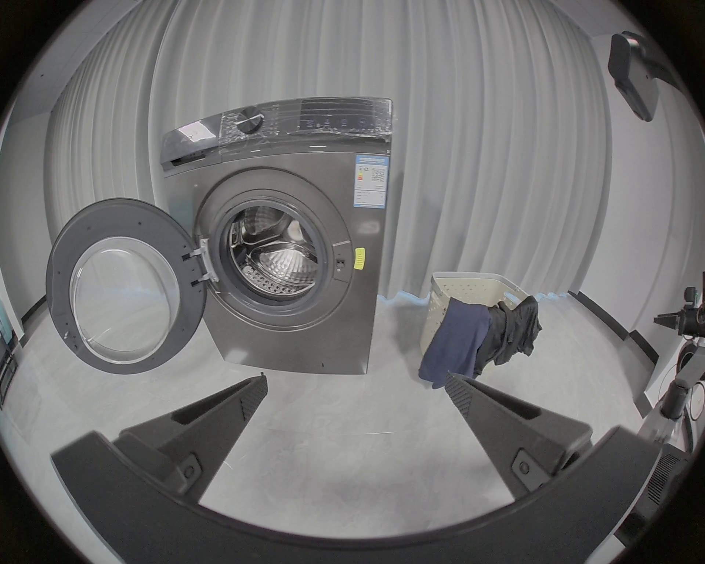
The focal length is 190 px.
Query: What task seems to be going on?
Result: Loading laundry into a washer
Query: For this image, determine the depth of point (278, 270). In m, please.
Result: 0.759
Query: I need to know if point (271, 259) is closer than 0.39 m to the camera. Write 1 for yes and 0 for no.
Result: 0
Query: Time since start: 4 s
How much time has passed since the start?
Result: 4 s
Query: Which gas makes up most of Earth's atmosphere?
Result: Nitrogen
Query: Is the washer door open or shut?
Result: The washer door is open.
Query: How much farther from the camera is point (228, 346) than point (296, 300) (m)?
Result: 0.091
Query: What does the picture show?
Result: A wide-angle view past two dark gripper jaws shows a front-loading washing machine and a laundry basket with dark clothes in front of pale curtains.
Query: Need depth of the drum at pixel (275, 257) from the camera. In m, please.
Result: 0.755
